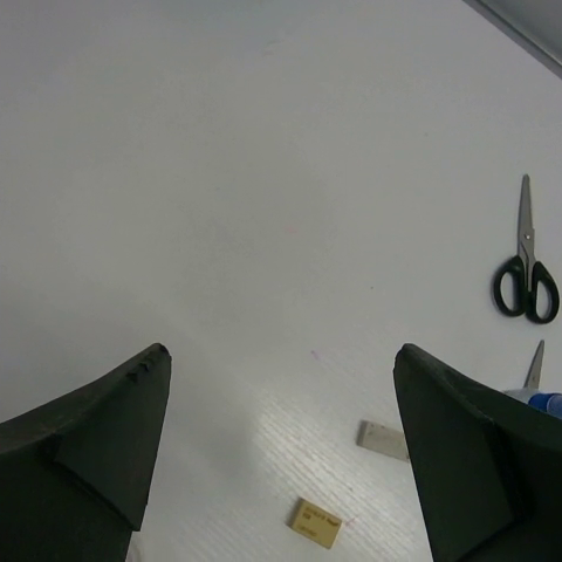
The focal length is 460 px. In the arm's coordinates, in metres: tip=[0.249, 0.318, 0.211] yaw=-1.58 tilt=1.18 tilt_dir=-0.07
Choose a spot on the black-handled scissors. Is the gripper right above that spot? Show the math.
Black-handled scissors: pixel (528, 272)
Spot straight below the gripper: (240, 407)
Gap right in the picture ≈ 0.265 m
Gap up in the picture ≈ 0.124 m
Picture right, in the arm's axes = (cos(yaw), sin(yaw)) = (cos(-1.58), sin(-1.58)) = (-0.009, -1.000)
Picture up, in the arm's axes = (-sin(yaw), cos(yaw)) = (1.000, -0.009)
Move = gap right * picture right + gap up * picture up = 0.265 * (-0.009, -1.000) + 0.124 * (1.000, -0.009) = (0.122, -0.266) m
Goal = tip + move = (0.249, 0.318) + (0.122, -0.266) = (0.371, 0.052) m
Length of the move = sqrt(0.122^2 + (-0.266)^2) = 0.293 m
Lined up (within 0.02 m)? 0.293 >= 0.02, so no
